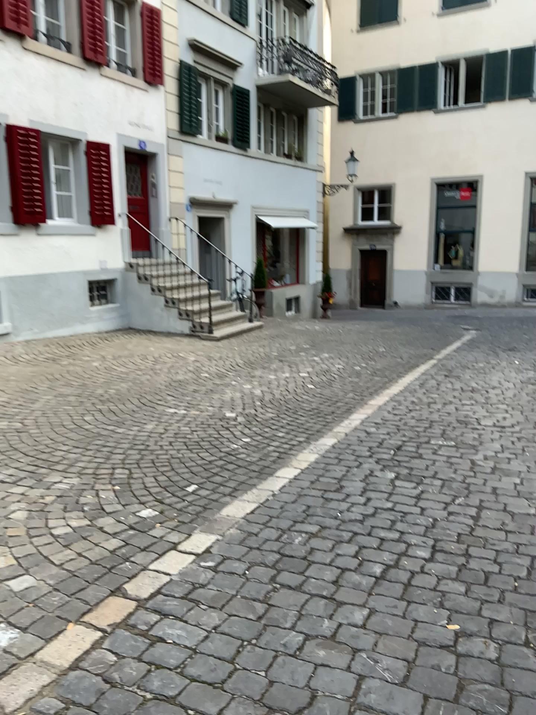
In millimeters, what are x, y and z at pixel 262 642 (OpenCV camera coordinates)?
(-23, 991, 2053)

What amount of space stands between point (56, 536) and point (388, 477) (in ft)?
6.37

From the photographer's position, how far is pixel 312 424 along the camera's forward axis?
194 inches

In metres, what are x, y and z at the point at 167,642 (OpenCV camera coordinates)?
(-0.35, 0.99, 2.06)

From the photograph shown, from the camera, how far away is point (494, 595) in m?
2.34

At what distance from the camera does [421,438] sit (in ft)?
14.7

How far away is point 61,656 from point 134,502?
1250 millimetres

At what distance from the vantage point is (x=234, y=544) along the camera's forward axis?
278cm

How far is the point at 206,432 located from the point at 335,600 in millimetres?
2423

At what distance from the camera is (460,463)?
12.8 feet

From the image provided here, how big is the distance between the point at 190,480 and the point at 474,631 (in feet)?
6.31

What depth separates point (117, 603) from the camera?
2287 mm

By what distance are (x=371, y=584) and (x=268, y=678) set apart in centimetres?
69

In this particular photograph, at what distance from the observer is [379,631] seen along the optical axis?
2107 millimetres

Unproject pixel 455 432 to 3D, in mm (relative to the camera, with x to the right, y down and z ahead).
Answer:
(1442, 601, 4609)

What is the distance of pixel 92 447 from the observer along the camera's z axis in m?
4.15

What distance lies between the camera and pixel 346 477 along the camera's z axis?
12.1 feet
